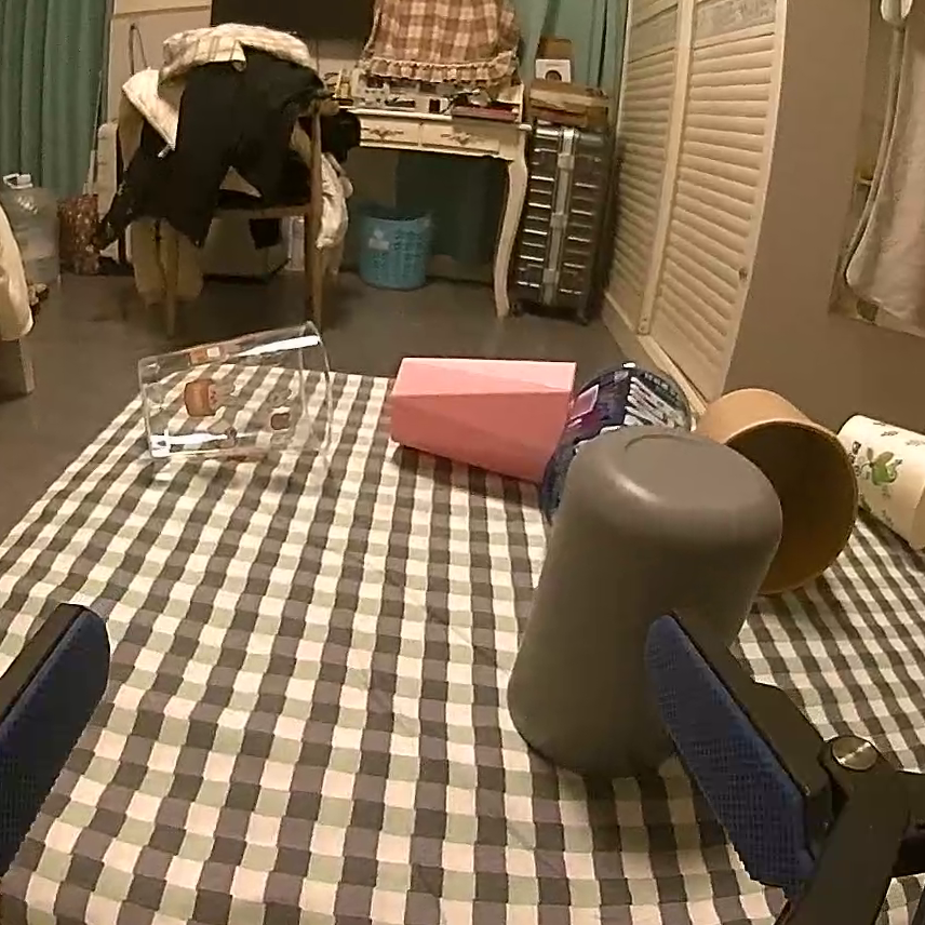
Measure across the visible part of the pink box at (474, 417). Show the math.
Actual size ≈ 5.9 cm
Endpoints: (462, 465), (491, 359)
Apparent size = √((491 − 462)² + (465 − 359)²) = 110 px
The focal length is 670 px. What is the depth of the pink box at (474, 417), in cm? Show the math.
Depth = focal length × actual size ÷ apparent size = 670 × 5.9 ÷ 110 = 35.9 cm
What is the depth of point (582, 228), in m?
2.23
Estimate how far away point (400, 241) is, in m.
2.50
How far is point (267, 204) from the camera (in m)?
1.81
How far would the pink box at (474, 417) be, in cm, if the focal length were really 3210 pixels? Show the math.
Depth = focal length × actual size ÷ apparent size = 3210 × 5.9 ÷ 110 = 172.2 cm
